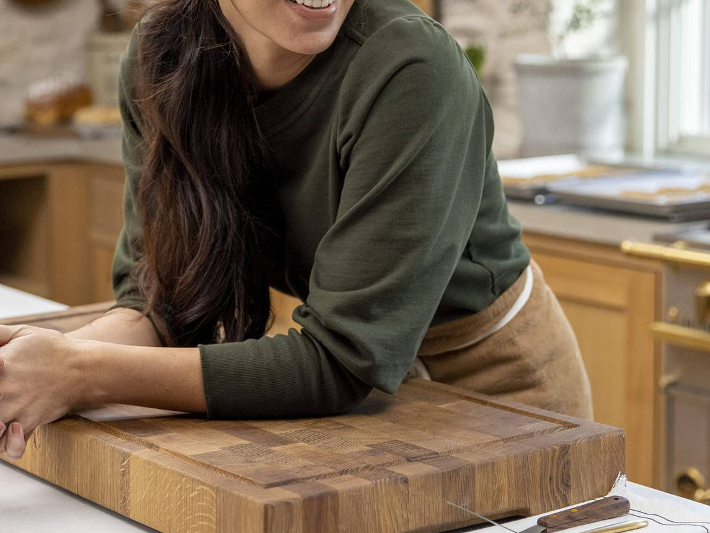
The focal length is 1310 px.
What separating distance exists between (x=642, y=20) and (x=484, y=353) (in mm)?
2224

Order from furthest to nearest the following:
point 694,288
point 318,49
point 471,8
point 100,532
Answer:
1. point 471,8
2. point 694,288
3. point 318,49
4. point 100,532

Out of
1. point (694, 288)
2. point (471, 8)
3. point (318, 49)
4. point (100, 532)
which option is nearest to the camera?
point (100, 532)

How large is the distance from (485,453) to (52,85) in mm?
3553

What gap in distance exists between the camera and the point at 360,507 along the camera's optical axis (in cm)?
115

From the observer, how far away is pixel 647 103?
366cm

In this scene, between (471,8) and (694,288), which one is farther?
(471,8)

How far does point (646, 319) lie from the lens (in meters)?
2.69

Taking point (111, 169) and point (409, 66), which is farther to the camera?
point (111, 169)

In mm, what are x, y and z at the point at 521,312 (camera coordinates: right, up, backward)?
(209, -57, -1682)

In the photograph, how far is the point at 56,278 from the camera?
14.0 feet

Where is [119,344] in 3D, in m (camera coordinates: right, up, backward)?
(-0.28, -0.09, -1.53)

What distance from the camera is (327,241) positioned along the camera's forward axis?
1.43 m

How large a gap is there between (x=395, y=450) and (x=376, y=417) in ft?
0.44

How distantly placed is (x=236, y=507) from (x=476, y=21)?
2867 mm

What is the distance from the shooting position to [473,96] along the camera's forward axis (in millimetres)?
1468

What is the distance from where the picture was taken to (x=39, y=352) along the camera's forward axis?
4.43ft

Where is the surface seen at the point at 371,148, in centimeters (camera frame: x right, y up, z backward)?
(2, 13, -141)

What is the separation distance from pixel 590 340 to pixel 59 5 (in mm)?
2750

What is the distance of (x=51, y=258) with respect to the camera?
4225 millimetres

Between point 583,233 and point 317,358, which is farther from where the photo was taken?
point 583,233

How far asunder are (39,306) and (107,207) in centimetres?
197

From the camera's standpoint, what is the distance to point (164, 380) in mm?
1370
